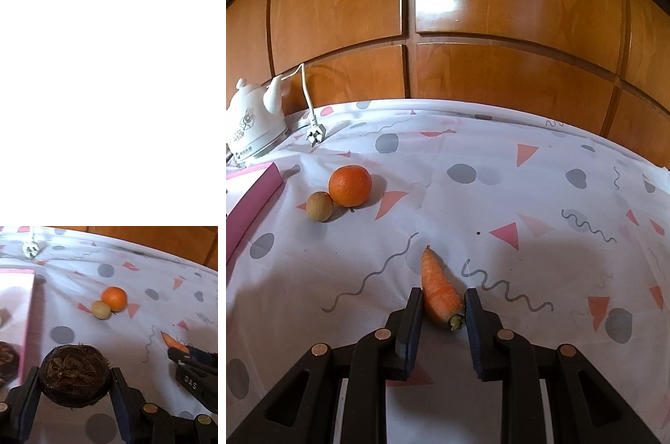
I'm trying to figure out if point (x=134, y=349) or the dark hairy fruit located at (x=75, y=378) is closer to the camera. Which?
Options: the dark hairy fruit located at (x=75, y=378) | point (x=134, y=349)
the dark hairy fruit located at (x=75, y=378)
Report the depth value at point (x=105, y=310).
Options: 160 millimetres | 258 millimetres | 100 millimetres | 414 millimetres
258 millimetres
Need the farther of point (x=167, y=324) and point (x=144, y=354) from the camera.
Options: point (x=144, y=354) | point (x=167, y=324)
point (x=167, y=324)
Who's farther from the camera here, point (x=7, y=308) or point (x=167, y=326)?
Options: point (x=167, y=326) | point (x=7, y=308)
point (x=167, y=326)
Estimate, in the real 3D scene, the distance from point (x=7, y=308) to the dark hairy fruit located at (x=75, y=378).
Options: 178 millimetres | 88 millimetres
178 millimetres
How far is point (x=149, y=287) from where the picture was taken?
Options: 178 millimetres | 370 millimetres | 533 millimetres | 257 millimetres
370 millimetres
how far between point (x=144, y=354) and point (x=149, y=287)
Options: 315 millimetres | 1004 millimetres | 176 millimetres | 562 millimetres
176 millimetres
